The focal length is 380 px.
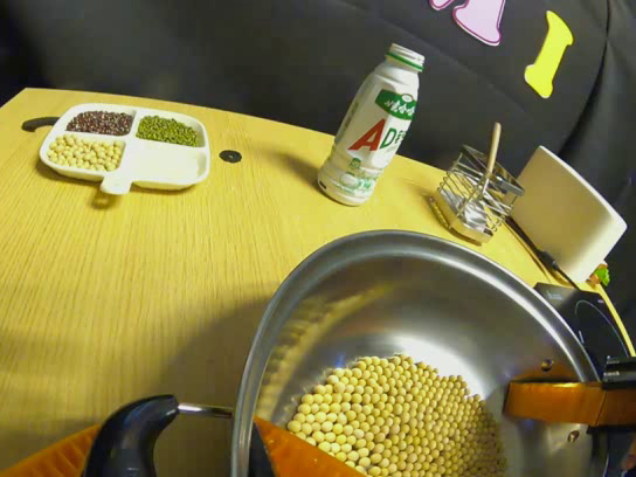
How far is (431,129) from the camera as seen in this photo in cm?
65.3

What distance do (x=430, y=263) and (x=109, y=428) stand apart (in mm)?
216

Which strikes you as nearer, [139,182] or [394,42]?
[139,182]

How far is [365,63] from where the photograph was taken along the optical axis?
1.907 feet

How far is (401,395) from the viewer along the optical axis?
8.93 inches

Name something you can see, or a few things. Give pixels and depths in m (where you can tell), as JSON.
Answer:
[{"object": "wire utensil holder", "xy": [477, 191]}, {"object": "white drink bottle", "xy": [372, 130], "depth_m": 0.370}, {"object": "steel pot", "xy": [410, 299], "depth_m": 0.258}]

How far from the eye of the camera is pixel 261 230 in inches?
12.43

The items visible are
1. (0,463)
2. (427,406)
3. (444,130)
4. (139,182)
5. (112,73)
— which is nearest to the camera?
(0,463)

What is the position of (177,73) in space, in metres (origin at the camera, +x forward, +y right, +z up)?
(0.483, -0.187, 0.286)

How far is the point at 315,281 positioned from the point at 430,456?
154 millimetres

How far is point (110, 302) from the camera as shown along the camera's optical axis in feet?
0.627

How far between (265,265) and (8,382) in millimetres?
201

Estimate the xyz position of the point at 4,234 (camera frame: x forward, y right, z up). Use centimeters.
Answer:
(18.2, -20.3, 0.6)

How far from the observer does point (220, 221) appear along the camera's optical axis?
0.301 meters

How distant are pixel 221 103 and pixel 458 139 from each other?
45.1cm

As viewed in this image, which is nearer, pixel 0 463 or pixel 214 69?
pixel 0 463

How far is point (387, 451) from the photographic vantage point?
0.185 m

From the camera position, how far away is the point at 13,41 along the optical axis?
318 mm
